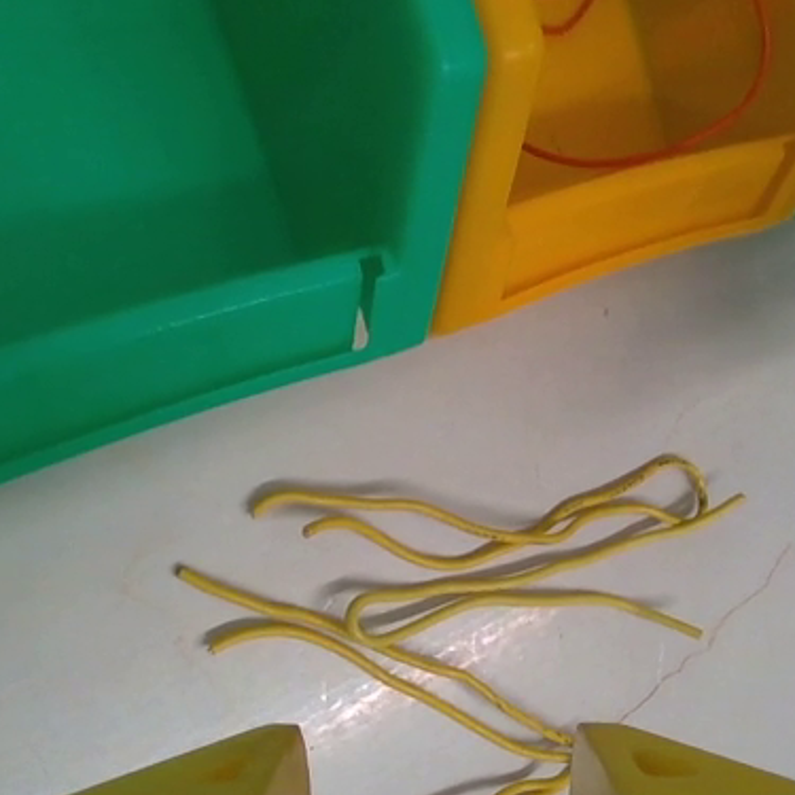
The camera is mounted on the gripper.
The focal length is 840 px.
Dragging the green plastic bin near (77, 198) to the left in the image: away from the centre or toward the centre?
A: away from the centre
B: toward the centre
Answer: A: away from the centre
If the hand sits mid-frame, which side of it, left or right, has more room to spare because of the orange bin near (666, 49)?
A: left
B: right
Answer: A: left
